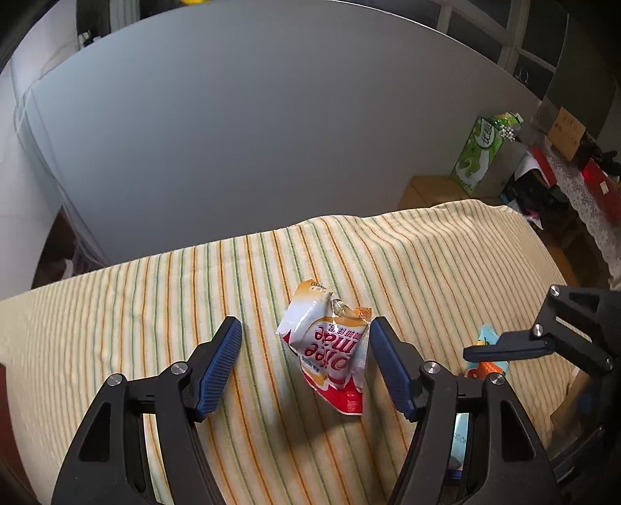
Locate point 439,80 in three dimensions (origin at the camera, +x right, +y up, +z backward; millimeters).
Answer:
(294, 392, -358)

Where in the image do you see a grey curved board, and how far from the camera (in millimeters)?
(271,117), 378 millimeters

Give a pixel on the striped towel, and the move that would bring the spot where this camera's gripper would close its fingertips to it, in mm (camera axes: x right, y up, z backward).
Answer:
(155, 302), offset (-91, 8, 8)

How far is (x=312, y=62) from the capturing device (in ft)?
1.00

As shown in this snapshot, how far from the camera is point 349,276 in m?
0.14

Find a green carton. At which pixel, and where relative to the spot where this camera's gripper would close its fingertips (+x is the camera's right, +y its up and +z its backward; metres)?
(481, 155), offset (0.527, 0.347, -0.401)

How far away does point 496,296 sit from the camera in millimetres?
136

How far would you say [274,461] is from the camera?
0.08 metres

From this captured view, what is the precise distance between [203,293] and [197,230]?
47.5 cm

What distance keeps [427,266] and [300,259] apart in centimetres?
8.5

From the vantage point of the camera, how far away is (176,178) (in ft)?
1.36

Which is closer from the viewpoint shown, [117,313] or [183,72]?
[117,313]

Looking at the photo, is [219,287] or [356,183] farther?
[356,183]

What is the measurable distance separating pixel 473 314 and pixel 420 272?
0.159 feet

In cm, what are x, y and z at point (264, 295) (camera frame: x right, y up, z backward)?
(-2.4, -2.1, -13.2)

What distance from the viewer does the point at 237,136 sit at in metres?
0.39

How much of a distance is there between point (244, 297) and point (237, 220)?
46.6cm

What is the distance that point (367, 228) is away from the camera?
0.17 metres

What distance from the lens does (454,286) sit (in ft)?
0.45

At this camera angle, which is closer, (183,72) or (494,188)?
(183,72)
